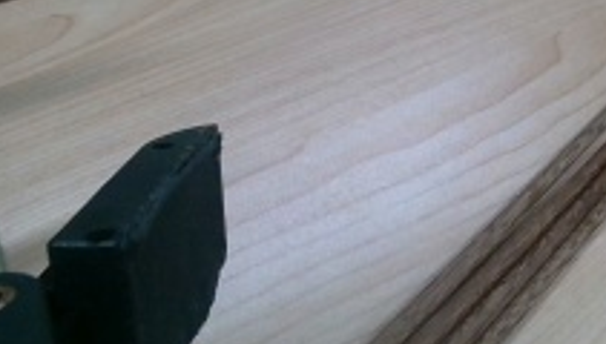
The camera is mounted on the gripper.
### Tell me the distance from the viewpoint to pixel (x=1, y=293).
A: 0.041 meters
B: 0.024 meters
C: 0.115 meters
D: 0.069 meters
D: 0.069 meters

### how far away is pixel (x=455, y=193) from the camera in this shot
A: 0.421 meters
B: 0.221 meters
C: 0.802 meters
B: 0.221 meters

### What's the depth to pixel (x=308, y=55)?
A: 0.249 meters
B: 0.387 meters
A: 0.249 meters

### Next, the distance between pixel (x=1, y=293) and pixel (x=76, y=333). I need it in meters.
0.009 meters.

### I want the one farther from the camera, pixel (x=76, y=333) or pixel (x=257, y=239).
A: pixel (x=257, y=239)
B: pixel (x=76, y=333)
A: pixel (x=257, y=239)

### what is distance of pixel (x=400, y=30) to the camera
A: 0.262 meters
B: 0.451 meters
A: 0.262 meters

